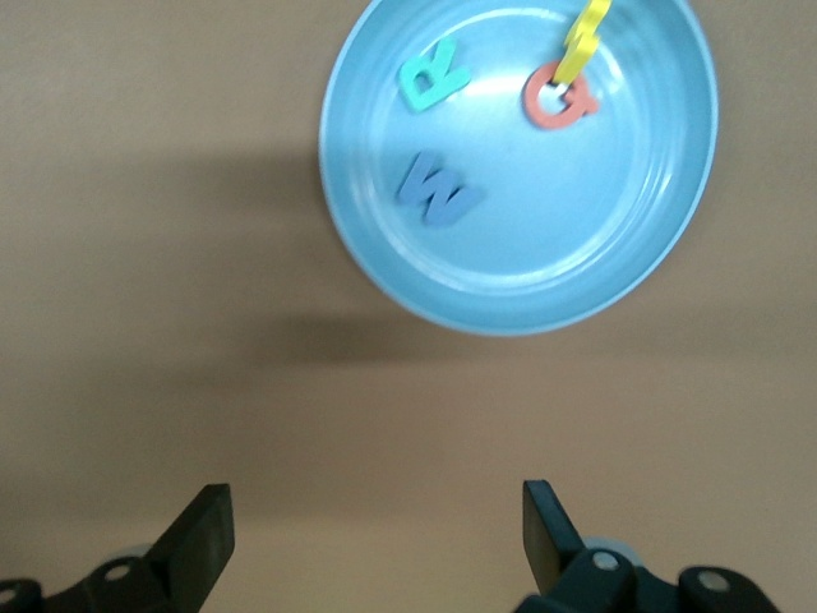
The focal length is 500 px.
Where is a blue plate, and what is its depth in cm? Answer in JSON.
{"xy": [589, 203], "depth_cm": 27.4}
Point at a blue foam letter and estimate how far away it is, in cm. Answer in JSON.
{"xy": [452, 201], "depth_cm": 27.6}
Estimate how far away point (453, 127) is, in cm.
26.4
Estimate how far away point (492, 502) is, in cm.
36.3
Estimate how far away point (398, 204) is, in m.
0.28
